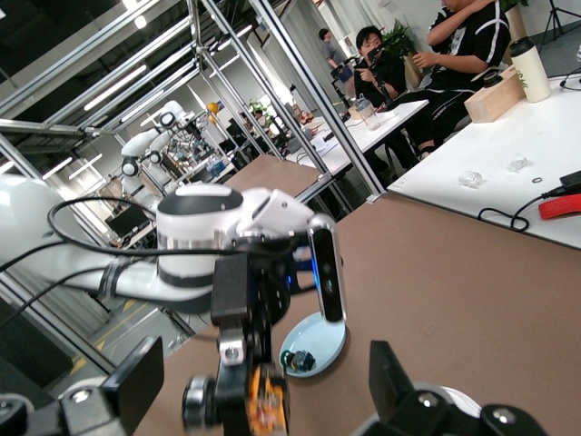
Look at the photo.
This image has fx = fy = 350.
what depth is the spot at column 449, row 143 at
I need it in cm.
Its depth is about 129.8 cm.

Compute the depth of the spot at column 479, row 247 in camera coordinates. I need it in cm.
It's 78.6 cm away.

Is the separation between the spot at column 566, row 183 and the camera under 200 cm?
yes

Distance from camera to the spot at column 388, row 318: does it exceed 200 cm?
no

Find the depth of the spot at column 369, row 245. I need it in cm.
About 107.5 cm from the camera.

